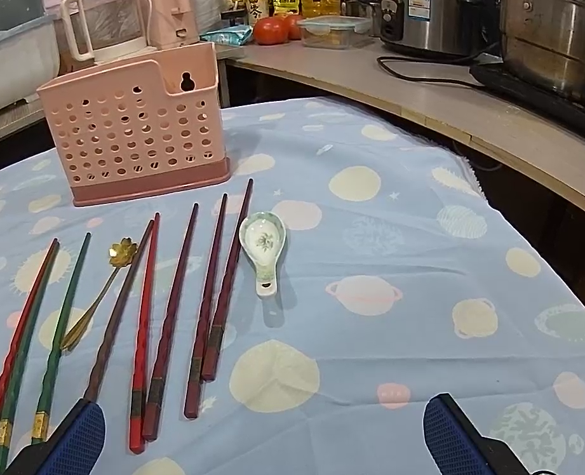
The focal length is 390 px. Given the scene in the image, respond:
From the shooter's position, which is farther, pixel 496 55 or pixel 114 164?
pixel 496 55

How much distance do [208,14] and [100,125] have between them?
93.9 centimetres

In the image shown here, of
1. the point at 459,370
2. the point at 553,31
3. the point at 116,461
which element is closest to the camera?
the point at 116,461

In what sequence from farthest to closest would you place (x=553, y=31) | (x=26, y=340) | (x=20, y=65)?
(x=20, y=65)
(x=553, y=31)
(x=26, y=340)

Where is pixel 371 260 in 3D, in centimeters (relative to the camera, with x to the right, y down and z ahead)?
(6.2, 1.7, 30.5)

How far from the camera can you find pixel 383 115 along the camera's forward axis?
59.1 cm

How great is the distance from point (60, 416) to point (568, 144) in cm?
64.5

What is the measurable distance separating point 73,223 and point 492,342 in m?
0.399

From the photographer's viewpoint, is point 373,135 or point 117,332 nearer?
point 117,332

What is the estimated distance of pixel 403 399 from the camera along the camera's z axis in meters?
0.204

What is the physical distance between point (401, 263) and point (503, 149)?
9.38 inches

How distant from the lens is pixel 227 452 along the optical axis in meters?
0.181

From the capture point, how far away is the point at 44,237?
0.356 m

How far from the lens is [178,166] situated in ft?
1.305

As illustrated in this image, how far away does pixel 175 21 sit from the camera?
2.784 feet

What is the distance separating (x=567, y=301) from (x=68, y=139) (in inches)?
19.31

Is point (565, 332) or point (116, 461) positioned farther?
point (565, 332)

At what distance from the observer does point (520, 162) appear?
1.312ft

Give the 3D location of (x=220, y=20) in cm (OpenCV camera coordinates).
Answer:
(-21.2, -70.0, 110.7)

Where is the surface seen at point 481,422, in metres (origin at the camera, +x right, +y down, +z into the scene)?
(0.111, 0.101, 0.188)

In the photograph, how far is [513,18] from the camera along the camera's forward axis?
500mm

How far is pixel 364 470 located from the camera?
0.171 metres

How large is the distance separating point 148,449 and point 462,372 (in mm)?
191
